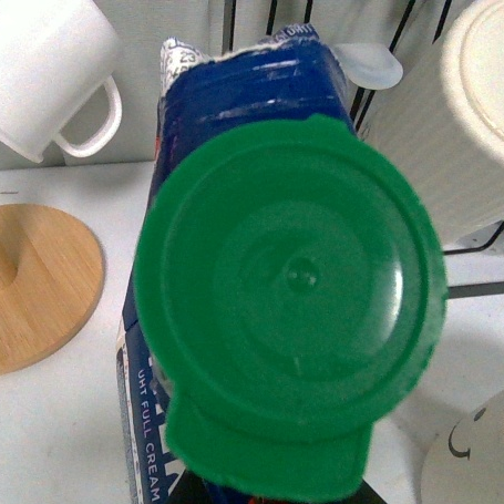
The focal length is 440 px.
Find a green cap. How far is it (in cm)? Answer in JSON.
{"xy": [288, 304], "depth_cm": 5.5}
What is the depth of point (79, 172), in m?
0.352
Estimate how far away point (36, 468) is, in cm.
21.8
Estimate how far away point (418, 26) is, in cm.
24.8
